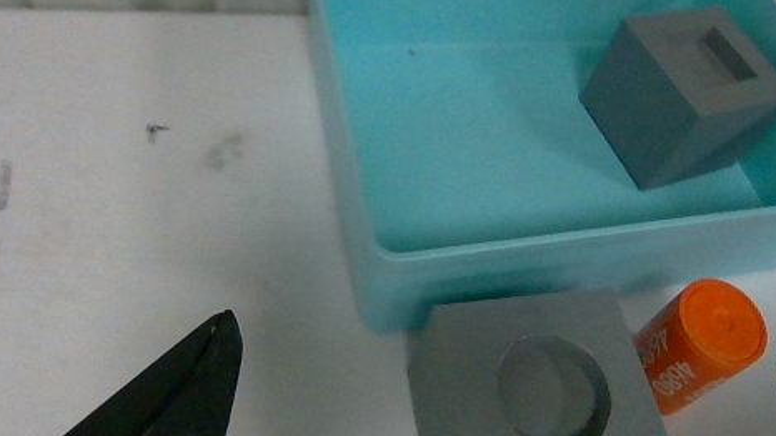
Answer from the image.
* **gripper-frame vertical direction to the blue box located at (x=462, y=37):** down
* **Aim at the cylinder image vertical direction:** down
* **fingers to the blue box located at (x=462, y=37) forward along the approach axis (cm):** 41
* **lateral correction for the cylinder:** right
